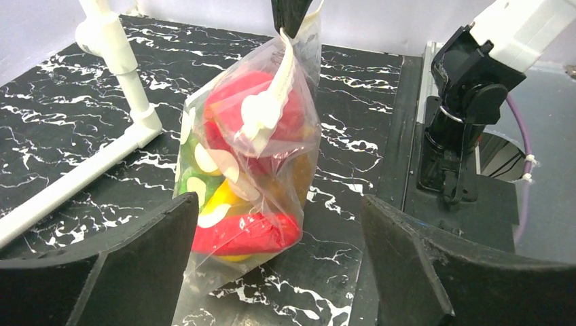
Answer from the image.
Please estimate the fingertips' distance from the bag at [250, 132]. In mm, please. From the end effector fingertips to the bag at [250, 132] it is 45 mm.
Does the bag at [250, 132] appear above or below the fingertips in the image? The bag at [250, 132] appears above the fingertips in the image.
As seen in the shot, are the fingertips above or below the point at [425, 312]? The fingertips appear above the point at [425, 312] in the shot.
